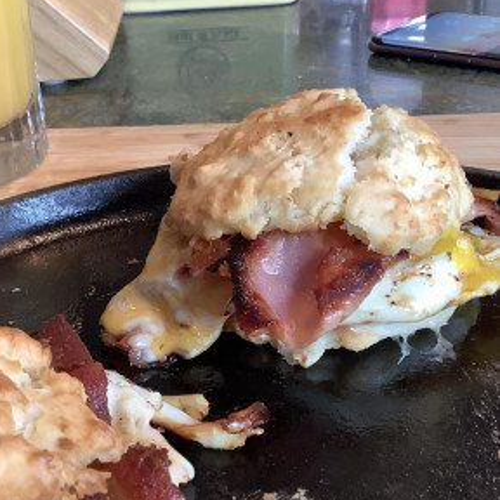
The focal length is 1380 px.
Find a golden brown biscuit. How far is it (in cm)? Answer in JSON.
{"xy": [325, 176], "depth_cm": 40.9}
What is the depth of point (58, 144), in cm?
56.4
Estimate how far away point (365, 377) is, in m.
0.413
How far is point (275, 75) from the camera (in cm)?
65.5
